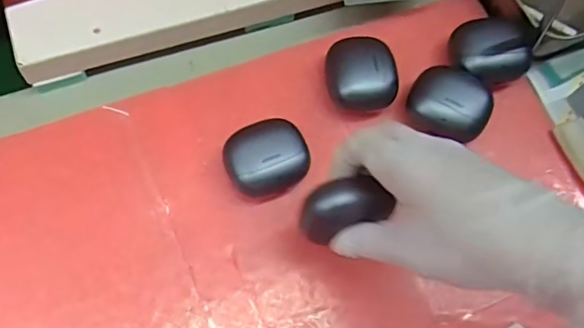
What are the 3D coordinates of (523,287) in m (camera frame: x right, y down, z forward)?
(0.101, 0.055, 0.244)

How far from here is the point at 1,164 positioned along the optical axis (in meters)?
0.367

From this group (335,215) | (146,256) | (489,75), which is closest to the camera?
(335,215)

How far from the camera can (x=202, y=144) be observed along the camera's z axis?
0.390 meters

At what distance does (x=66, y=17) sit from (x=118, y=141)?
10.0cm

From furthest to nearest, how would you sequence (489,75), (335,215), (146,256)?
(489,75)
(146,256)
(335,215)

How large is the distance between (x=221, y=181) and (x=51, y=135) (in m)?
0.132

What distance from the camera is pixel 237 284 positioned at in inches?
14.07

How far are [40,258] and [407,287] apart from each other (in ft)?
0.831

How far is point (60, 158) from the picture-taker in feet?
1.227

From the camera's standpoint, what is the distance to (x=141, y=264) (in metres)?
0.350

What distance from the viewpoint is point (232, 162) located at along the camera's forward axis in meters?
0.367

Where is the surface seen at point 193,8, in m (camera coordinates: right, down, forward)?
(-0.075, -0.117, 0.404)

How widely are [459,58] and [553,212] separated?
0.667 ft

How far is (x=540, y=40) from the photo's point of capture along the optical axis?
16.57 inches

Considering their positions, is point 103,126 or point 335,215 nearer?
point 335,215

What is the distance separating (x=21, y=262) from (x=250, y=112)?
196 mm

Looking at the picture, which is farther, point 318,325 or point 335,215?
point 318,325

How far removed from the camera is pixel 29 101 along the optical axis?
39.3 centimetres

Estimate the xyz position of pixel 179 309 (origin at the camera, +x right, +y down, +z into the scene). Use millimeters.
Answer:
(-75, 97, 344)

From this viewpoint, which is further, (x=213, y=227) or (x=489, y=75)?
(x=489, y=75)

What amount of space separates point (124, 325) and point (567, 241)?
25.8cm

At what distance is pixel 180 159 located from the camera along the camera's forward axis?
38.4 cm
